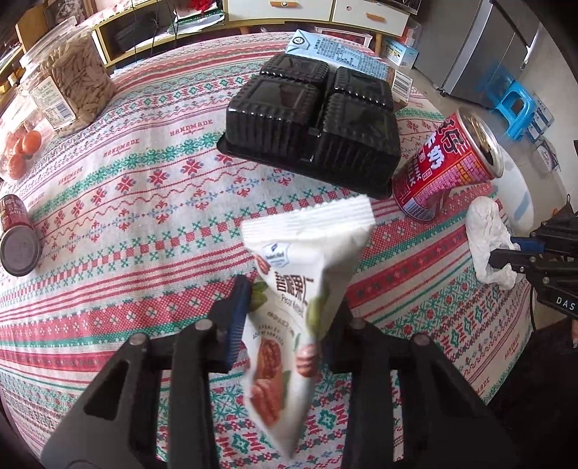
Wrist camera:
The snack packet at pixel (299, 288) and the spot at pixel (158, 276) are 9.0 centimetres apart.
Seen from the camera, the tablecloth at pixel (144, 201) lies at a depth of 13.7 centimetres.
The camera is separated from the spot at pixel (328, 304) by 7.2 centimetres.
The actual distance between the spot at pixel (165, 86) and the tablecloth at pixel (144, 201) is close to 16.4 centimetres.
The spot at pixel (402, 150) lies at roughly 17.6 centimetres from the camera.
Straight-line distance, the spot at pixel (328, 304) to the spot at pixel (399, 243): 9.3 centimetres.
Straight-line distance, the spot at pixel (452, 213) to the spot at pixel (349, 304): 12.8 centimetres.
